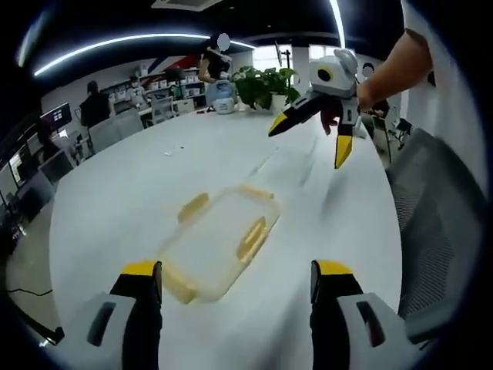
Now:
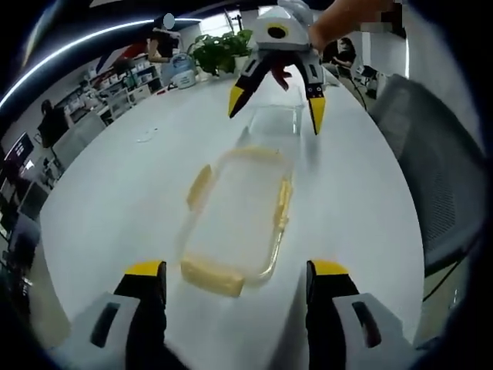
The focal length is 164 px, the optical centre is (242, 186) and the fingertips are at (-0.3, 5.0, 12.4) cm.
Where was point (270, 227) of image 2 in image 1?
[234, 259]
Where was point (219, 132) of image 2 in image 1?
[234, 165]
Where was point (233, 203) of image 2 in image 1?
[215, 230]
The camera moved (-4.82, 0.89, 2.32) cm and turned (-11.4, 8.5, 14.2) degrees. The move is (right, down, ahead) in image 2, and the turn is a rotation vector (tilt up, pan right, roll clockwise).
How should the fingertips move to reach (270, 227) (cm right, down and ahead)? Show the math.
Match in image 1: (234, 259)
Lens distortion: small
Without the rotation = (234, 259) rotated by (11.4, -8.5, -14.2) degrees = (224, 226)
Parallax in x = 224 - 270 = -46 px
Pixels from centre = 224 - 242 = -18 px
Depth = (focal length * move right - pixels from centre * move ahead) / parallax = (164 * (-4.82) - (-18) * 2.32) / (-46) = (-790.48 - (-41.76)) / (-46) = -748.72 / (-46) = 16.3 cm
Right of the camera ~ 2.9 cm
Down from the camera ~ 4.2 cm
From the fingertips = (right, down, depth) - fingertips = (2.9, 4.2, 16.3) - (-0.3, 5.0, 12.4) = (3.2, -0.8, 3.9) cm
Between the fingers? no
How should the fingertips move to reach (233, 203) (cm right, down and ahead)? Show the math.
Match in image 1: (215, 230)
Lens distortion: small
Without the rotation = (215, 230) rotated by (11.4, -8.5, -14.2) degrees = (199, 206)
Parallax in x = 199 - 233 = -34 px
Pixels from centre = 199 - 242 = -43 px
Depth = (focal length * move right - pixels from centre * move ahead) / parallax = (164 * (-4.82) - (-43) * 2.32) / (-34) = (-790.48 - (-99.76)) / (-34) = -690.72 / (-34) = 20.3 cm
Right of the camera = (x - centre x) * depth / focal length = (233 - 242) * 20.3 / 164 = -1.1 cm
Down from the camera = (y - centre y) * depth / focal length = (203 - 186) * 20.3 / 164 = 2.1 cm
From the fingertips = (right, down, depth) - fingertips = (-1.1, 2.1, 20.3) - (-0.3, 5.0, 12.4) = (-0.8, -2.9, 7.9) cm
Between the fingers? no
